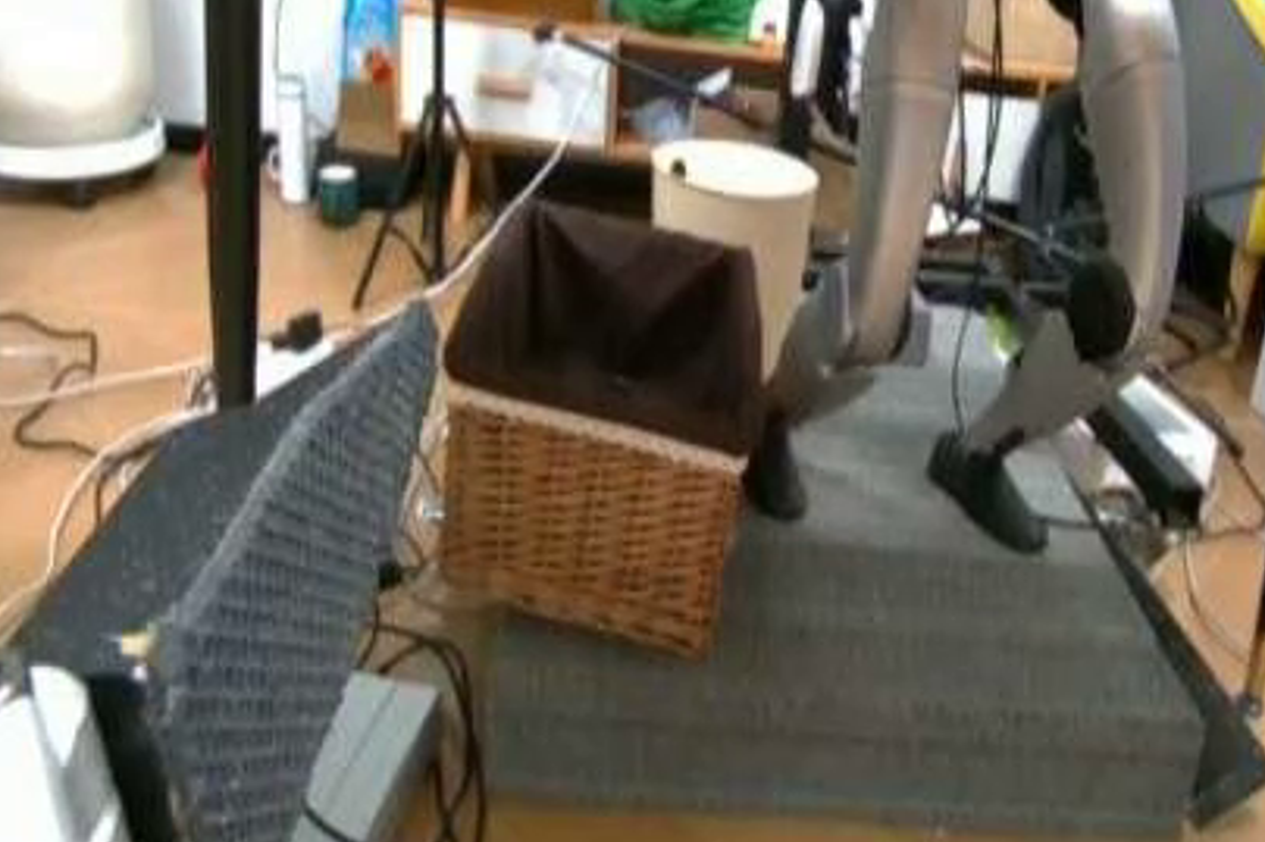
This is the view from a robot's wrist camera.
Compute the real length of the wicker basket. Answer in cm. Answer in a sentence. Physically, the wicker basket is about 28.7cm in length.
